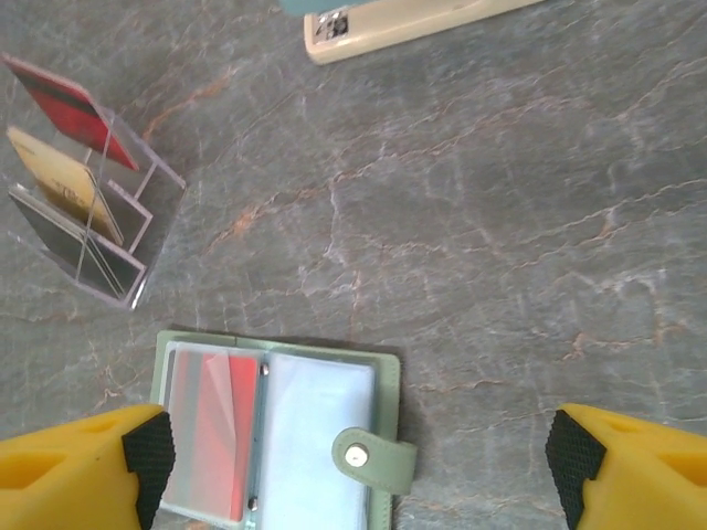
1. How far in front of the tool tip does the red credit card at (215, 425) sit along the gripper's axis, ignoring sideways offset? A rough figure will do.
11 cm
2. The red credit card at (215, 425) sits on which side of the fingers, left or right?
Left
